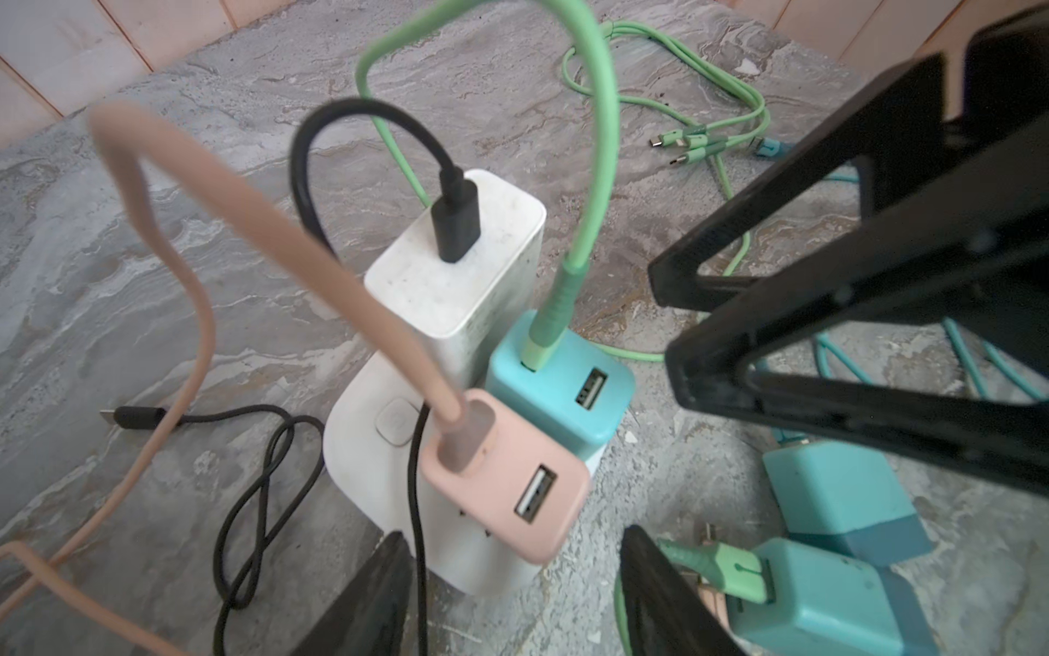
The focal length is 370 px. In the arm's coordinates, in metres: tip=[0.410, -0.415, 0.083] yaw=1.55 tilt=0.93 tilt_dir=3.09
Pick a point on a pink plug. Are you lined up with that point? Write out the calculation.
Pink plug: pixel (506, 488)
Going straight down, the gripper lands at: (512, 549)
Offset right in the picture ≈ -0.002 m
Offset up in the picture ≈ 0.012 m
Picture right, in the arm's axes = (cos(yaw), sin(yaw)) = (cos(1.55), sin(1.55)) = (0.021, 1.000)
Picture up, in the arm's axes = (-sin(yaw), cos(yaw)) = (-1.000, 0.021)
Move = offset right × picture right + offset up × picture up = -0.002 × (0.021, 1.000) + 0.012 × (-1.000, 0.021) = (-0.012, -0.002) m
Target = tip + move = (0.410, -0.415) + (-0.012, -0.002) = (0.398, -0.417) m
Length of the move = √((-0.012)² + (-0.002)²) = 0.012 m
Lined up (within 0.02 m)? 0.012 < 0.02, so yes
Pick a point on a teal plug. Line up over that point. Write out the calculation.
Teal plug: pixel (561, 391)
Going straight down, the gripper lands at: (512, 549)
Offset right in the picture ≈ 0.013 m
Offset up in the picture ≈ 0.036 m
Picture right, in the arm's axes = (cos(yaw), sin(yaw)) = (cos(1.55), sin(1.55)) = (0.021, 1.000)
Picture up, in the arm's axes = (-sin(yaw), cos(yaw)) = (-1.000, 0.021)
Move = offset right × picture right + offset up × picture up = 0.013 × (0.021, 1.000) + 0.036 × (-1.000, 0.021) = (-0.036, 0.014) m
Target = tip + move = (0.410, -0.415) + (-0.036, 0.014) = (0.374, -0.401) m
Length of the move = √((-0.036)² + 0.014²) = 0.039 m
Lined up before the move (within 0.02 m)? 0.039 ≥ 0.02, so no
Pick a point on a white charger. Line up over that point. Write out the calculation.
White charger: pixel (454, 272)
Going straight down, the gripper lands at: (512, 549)
Offset right in the picture ≈ -0.017 m
Offset up in the picture ≈ 0.064 m
Picture right, in the arm's axes = (cos(yaw), sin(yaw)) = (cos(1.55), sin(1.55)) = (0.021, 1.000)
Picture up, in the arm's axes = (-sin(yaw), cos(yaw)) = (-1.000, 0.021)
Move = offset right × picture right + offset up × picture up = -0.017 × (0.021, 1.000) + 0.064 × (-1.000, 0.021) = (-0.064, -0.016) m
Target = tip + move = (0.410, -0.415) + (-0.064, -0.016) = (0.346, -0.431) m
Length of the move = √((-0.064)² + (-0.016)²) = 0.066 m
Lined up before the move (within 0.02 m)? 0.066 ≥ 0.02, so no
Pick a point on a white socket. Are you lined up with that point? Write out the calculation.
White socket: pixel (369, 454)
Going straight down, the gripper lands at: (512, 549)
Offset right in the picture ≈ -0.052 m
Offset up in the picture ≈ 0.028 m
Picture right, in the arm's axes = (cos(yaw), sin(yaw)) = (cos(1.55), sin(1.55)) = (0.021, 1.000)
Picture up, in the arm's axes = (-sin(yaw), cos(yaw)) = (-1.000, 0.021)
Move = offset right × picture right + offset up × picture up = -0.052 × (0.021, 1.000) + 0.028 × (-1.000, 0.021) = (-0.029, -0.051) m
Target = tip + move = (0.410, -0.415) + (-0.029, -0.051) = (0.381, -0.466) m
Length of the move = √((-0.029)² + (-0.051)²) = 0.059 m
Lined up (within 0.02 m)? 0.059 ≥ 0.02, so no
